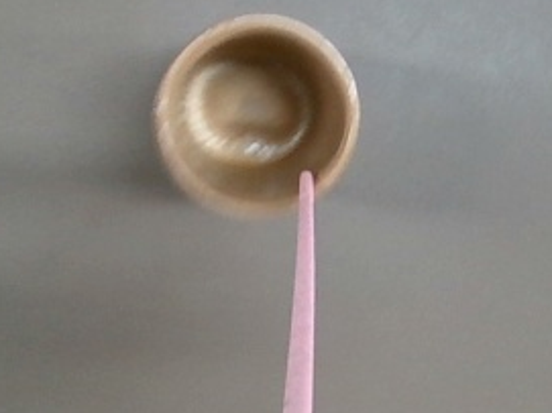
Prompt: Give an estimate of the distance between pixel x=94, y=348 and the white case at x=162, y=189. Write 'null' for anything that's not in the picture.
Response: null

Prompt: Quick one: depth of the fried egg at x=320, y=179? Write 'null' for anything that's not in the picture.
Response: null

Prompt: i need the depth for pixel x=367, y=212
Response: 44.5 cm

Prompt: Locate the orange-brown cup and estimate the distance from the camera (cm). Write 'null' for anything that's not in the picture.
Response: x=257, y=114, 42.1 cm

